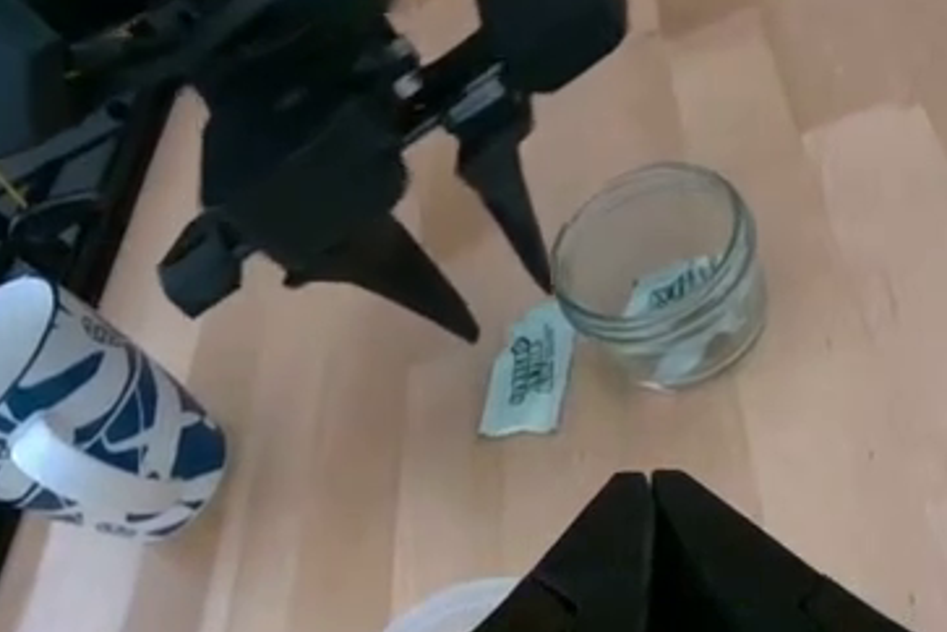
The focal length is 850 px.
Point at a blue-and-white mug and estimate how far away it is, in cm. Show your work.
Position in the image: (43, 413)
Endpoints: (16, 505), (122, 334)
Apparent size = √((122 - 16)² + (505 - 334)²) = 201 px
Real size ≈ 7.7 cm
Distance = focal length · real size / apparent size = 850 · 7.7 / 201 = 32.6 cm
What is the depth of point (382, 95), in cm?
24.4
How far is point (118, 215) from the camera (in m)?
0.581
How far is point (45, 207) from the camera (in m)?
0.582
